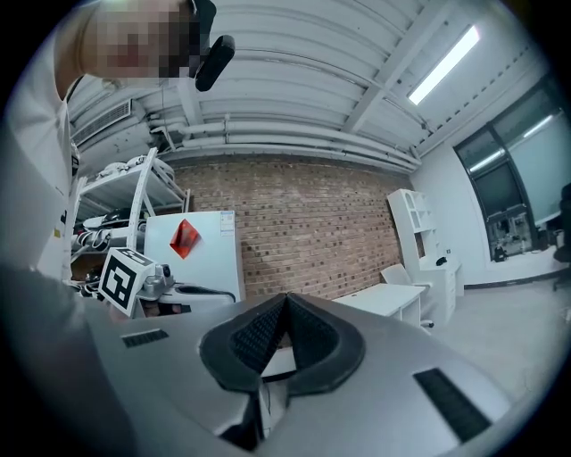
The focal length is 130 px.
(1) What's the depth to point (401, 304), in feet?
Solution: 2.5 feet
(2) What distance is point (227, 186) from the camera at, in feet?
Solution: 4.5 feet
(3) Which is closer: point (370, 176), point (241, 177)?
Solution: point (241, 177)
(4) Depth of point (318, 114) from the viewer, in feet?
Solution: 4.7 feet
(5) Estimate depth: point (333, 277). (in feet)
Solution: 4.4 feet
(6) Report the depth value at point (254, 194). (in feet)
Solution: 4.6 feet
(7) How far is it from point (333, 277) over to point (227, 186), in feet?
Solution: 4.9 feet
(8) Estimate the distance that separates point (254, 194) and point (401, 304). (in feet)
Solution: 5.5 feet
